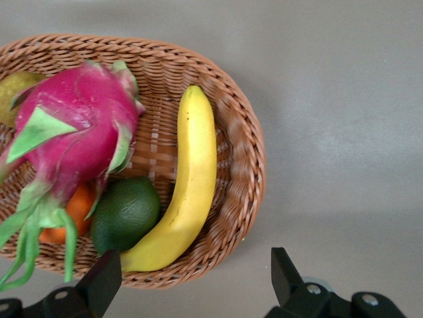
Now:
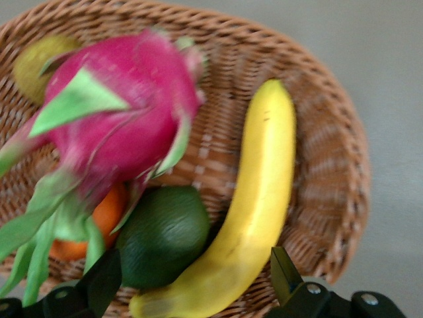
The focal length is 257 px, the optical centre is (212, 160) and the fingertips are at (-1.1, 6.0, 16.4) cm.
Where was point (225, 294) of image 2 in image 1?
[170, 252]
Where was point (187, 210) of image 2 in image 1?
[137, 195]
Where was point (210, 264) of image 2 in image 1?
[158, 231]
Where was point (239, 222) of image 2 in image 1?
[178, 199]
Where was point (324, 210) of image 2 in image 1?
[242, 181]
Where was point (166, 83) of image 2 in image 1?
[104, 105]
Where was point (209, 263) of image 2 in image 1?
[157, 231]
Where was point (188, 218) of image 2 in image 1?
[138, 201]
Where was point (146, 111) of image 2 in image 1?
[91, 129]
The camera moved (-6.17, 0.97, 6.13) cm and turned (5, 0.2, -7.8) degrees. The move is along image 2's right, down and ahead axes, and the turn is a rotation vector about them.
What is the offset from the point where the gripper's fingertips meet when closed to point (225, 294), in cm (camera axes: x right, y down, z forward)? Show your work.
Match in image 1: (170, 252)
Lens distortion: small
Without the rotation = (170, 252) rotated by (-5, -0.2, 7.8) degrees = (153, 271)
Parallax in x = 153 - 225 = -72 px
Pixels from centre = 153 - 212 = -59 px
Depth = (focal length · move right - pixels from centre · move ahead) / parallax = (257 · (-6.17) - (-59) · 6.13) / (-72) = (-1585.69 - (-361.67)) / (-72) = -1224.02 / (-72) = 17.0 cm
Right of the camera ≈ 0.8 cm
Down from the camera ≈ 9.0 cm
Offset = (right, down, depth) - fingertips = (0.8, 9.0, 17.0) - (-1.1, 6.0, 16.4) = (1.9, 3.0, 0.6) cm
Would closing now pinch that exact spot? no
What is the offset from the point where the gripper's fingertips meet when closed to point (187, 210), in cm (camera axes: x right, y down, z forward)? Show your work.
Match in image 1: (137, 195)
Lens distortion: small
Without the rotation = (137, 195) rotated by (-5, -0.2, 7.8) degrees = (129, 207)
Parallax in x = 129 - 187 = -58 px
Pixels from centre = 129 - 212 = -83 px
Depth = (focal length · move right - pixels from centre · move ahead) / parallax = (257 · (-6.17) - (-83) · 6.13) / (-58) = (-1585.69 - (-508.79)) / (-58) = -1076.9 / (-58) = 18.6 cm
Right of the camera = (x - centre x) · depth / focal length = (187 - 212) · 18.6 / 257 = -1.8 cm
Down from the camera = (y - centre y) · depth / focal length = (210 - 160) · 18.6 / 257 = 3.6 cm
Offset = (right, down, depth) - fingertips = (-1.8, 3.6, 18.6) - (-1.1, 6.0, 16.4) = (-0.7, -2.4, 2.2) cm
Would closing now pinch that exact spot? no
